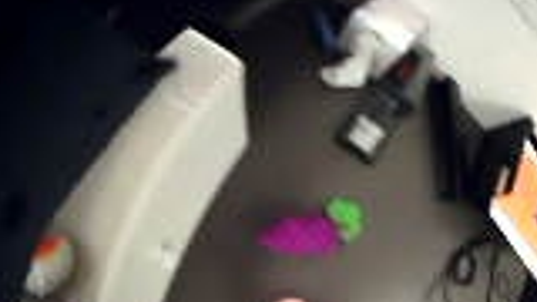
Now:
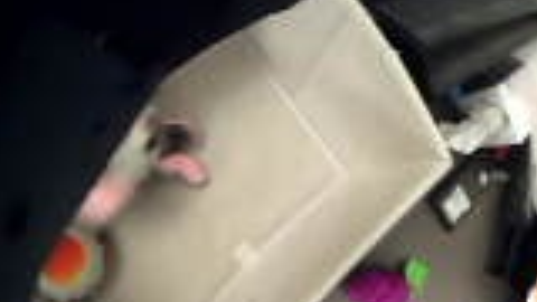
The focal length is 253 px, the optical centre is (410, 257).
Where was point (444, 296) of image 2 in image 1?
[396, 236]
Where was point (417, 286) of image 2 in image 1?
[352, 228]
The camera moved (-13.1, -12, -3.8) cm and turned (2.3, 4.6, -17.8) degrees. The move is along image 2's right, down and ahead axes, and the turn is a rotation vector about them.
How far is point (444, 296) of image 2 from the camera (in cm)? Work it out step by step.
Match in image 1: (396, 236)
Lens distortion: small
Without the rotation = (396, 236) rotated by (-2.3, -4.6, 17.8) degrees = (381, 240)
Disparity in x = 381 − 444 = -63 px
Pixels from centre = 381 − 410 = -29 px
Depth = (focal length × move right − pixels from centre × move ahead) ÷ disparity = (253 × (-13.1) − (-29) × (-3.8)) ÷ (-63) = (-3314.3 − 110.2) ÷ (-63) = -3424.5 ÷ (-63) = 54.4 cm
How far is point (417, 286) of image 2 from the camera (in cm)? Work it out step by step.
Match in image 1: (352, 228)
Lens distortion: small
Without the rotation = (352, 228) rotated by (-2.3, -4.6, 17.8) degrees = (341, 218)
Disparity in x = 341 − 417 = -76 px
Pixels from centre = 341 − 410 = -69 px
Depth = (focal length × move right − pixels from centre × move ahead) ÷ disparity = (253 × (-13.1) − (-69) × (-3.8)) ÷ (-76) = (-3314.3 − 262.2) ÷ (-76) = -3576.5 ÷ (-76) = 47.1 cm
